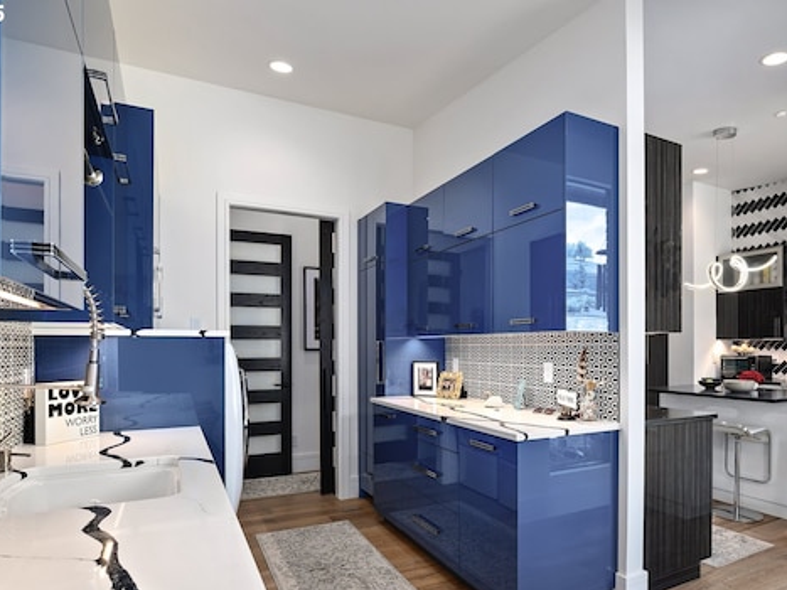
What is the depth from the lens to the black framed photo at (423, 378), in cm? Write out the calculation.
Edges: (424, 361), (424, 396)
Physical span parallel to the image plane ≈ 26.8 cm
Apparent span = 396 - 361 = 35 px
Focal length ≈ 540 px
Depth = focal length × physical span / apparent span = 540 × 26.8 / 35 = 413.5 cm
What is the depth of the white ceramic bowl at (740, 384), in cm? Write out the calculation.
Edges: (722, 385), (759, 386)
Physical span parallel to the image plane ≈ 28.2 cm
Apparent span = √((759 - 722)² + (386 - 385)²) = 37 px
Depth = focal length × physical span / apparent span = 540 × 28.2 / 37 = 411.6 cm
